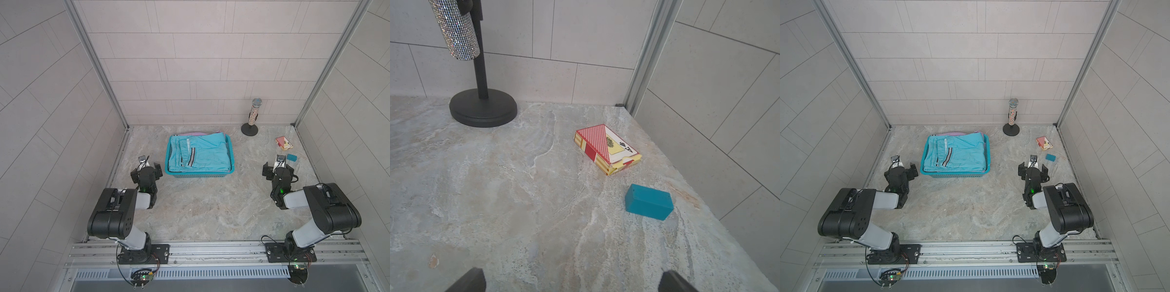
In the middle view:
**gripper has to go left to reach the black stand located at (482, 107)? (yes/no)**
Yes

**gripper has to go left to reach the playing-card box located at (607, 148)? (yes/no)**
No

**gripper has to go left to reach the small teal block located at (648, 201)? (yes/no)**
No

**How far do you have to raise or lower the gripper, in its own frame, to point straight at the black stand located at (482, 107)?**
Up: 1.1 inches

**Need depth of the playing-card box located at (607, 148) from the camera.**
12.2 inches

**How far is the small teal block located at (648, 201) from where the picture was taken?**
9.2 inches

